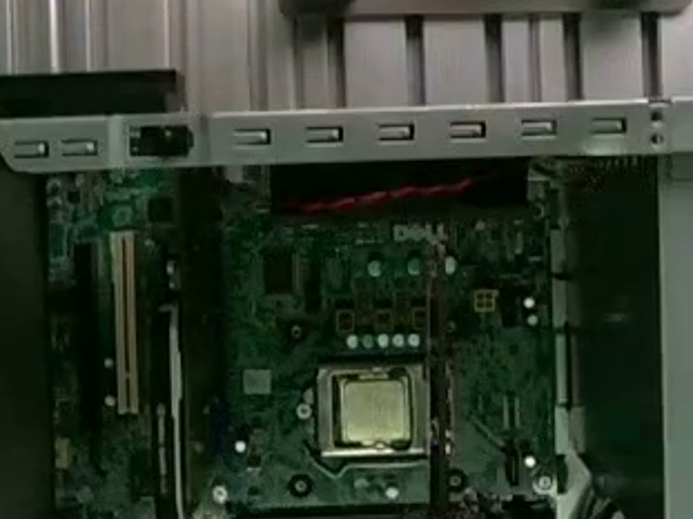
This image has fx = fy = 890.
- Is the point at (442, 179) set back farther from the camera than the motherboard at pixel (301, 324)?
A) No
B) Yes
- A
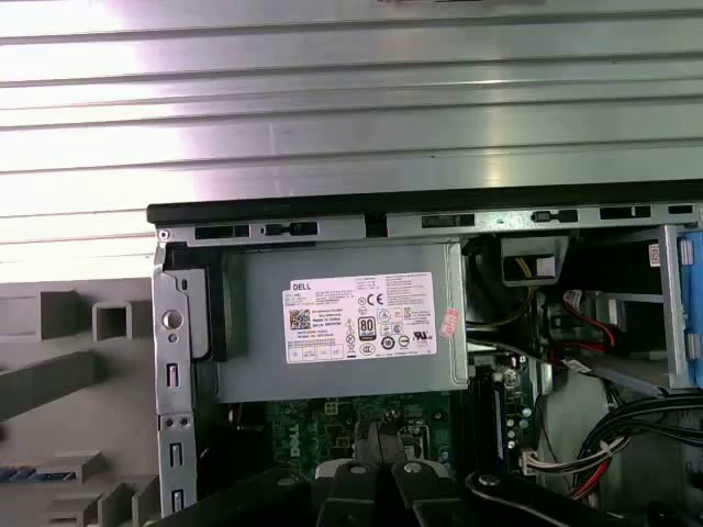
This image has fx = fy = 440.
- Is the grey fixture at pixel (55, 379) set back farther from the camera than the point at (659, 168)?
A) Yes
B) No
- B
